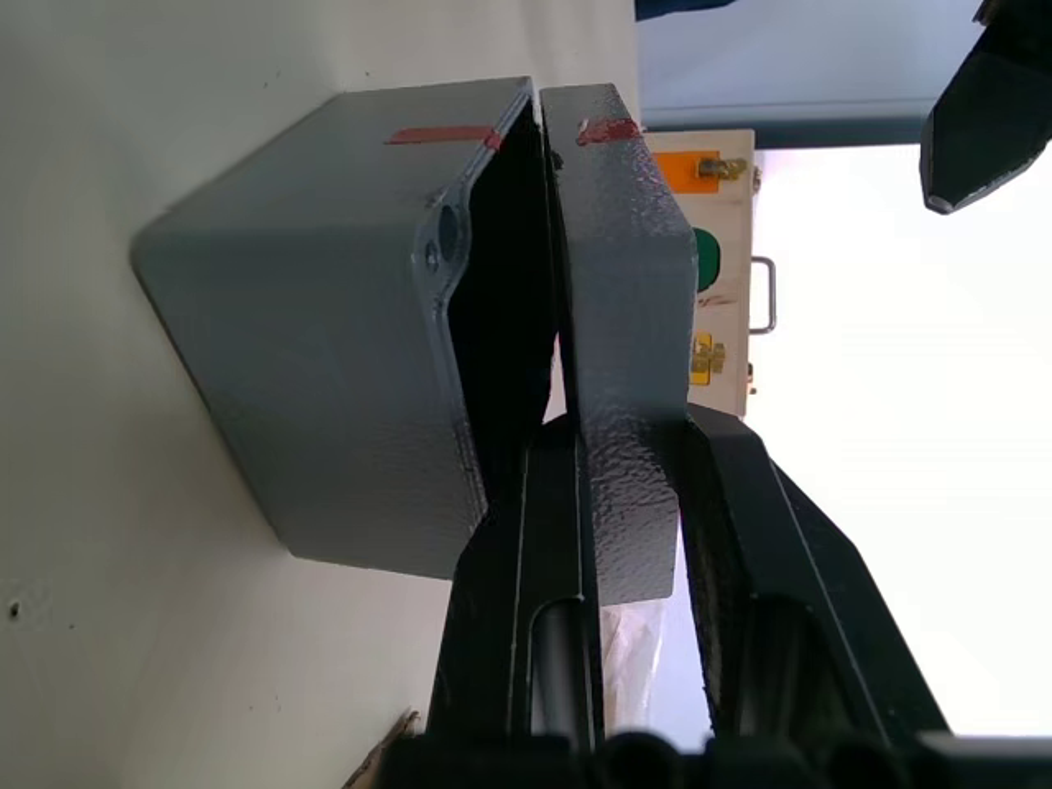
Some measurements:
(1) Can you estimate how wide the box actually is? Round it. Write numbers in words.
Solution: seven centimetres
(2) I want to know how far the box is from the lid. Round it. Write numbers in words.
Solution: four centimetres
